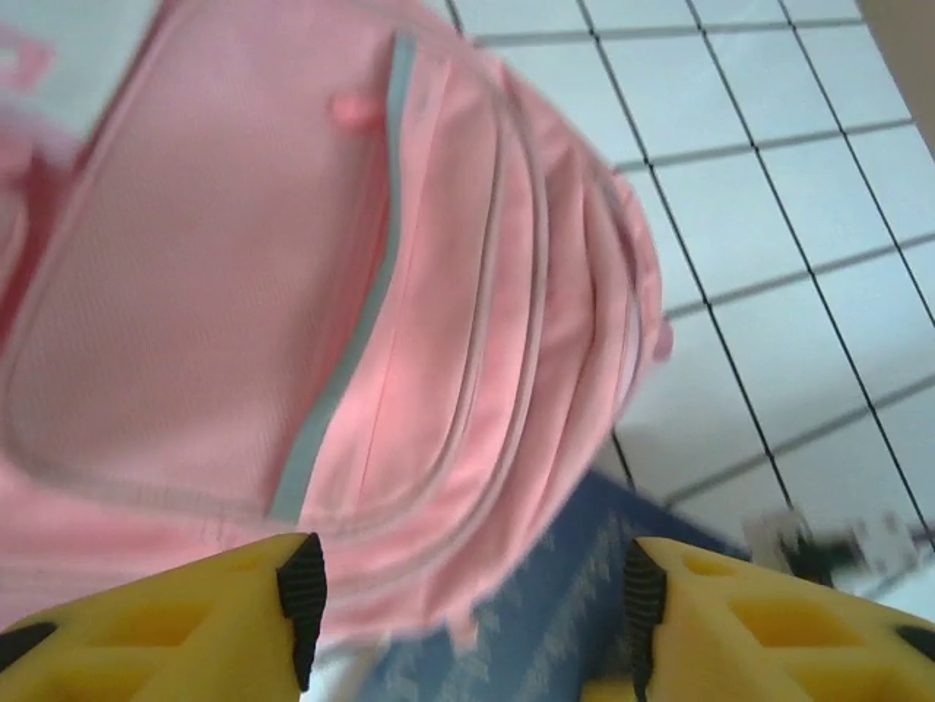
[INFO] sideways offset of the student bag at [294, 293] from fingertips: left: 6.4 centimetres
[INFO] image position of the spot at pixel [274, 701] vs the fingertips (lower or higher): lower
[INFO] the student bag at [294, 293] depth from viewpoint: 20.8 centimetres
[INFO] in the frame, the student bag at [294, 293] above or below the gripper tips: above
